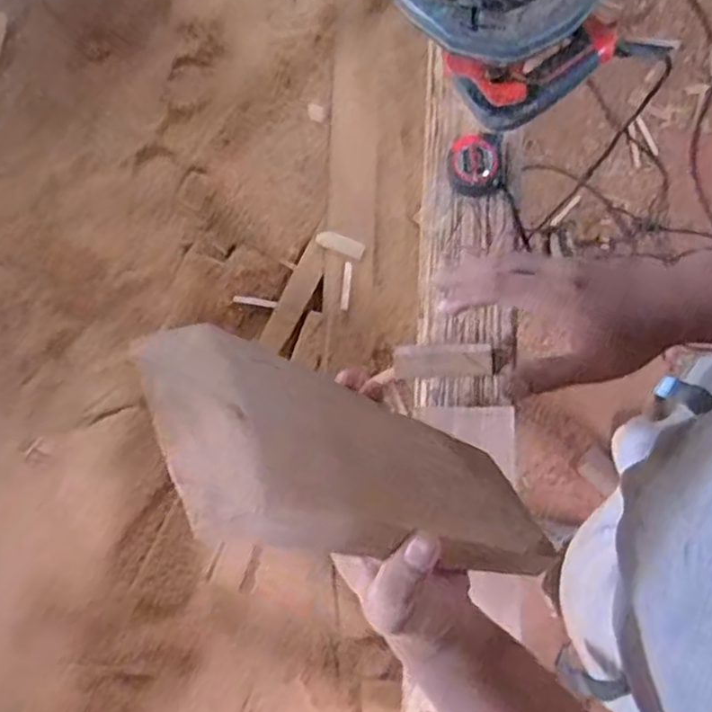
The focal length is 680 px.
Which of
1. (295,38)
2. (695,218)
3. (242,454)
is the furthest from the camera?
(295,38)

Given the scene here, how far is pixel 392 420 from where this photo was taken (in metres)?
0.45

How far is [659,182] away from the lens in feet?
5.24

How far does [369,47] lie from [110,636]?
1498 millimetres

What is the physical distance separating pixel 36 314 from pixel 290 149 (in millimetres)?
713

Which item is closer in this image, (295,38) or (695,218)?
(695,218)

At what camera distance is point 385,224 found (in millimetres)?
1658

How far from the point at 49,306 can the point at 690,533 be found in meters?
1.61

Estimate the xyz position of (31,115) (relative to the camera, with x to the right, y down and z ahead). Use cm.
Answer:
(-77.0, -58.4, 177.1)

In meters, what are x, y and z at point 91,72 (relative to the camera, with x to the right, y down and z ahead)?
(-0.628, -0.690, 1.756)

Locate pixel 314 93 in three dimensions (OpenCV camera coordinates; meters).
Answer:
(-0.093, -0.655, 1.730)

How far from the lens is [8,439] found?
1.76m

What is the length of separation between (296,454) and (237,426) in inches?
1.31

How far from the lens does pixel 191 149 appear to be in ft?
5.60

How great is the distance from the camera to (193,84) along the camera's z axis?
1754 millimetres

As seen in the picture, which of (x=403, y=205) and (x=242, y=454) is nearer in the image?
(x=242, y=454)

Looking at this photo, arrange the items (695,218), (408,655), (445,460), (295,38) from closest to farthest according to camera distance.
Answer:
(408,655) → (445,460) → (695,218) → (295,38)

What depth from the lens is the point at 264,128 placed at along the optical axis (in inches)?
67.29

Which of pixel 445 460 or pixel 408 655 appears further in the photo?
pixel 445 460

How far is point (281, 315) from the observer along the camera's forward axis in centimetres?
163.4

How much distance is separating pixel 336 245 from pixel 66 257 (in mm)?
594

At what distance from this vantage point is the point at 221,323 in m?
1.65

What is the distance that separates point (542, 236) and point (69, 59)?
4.048ft
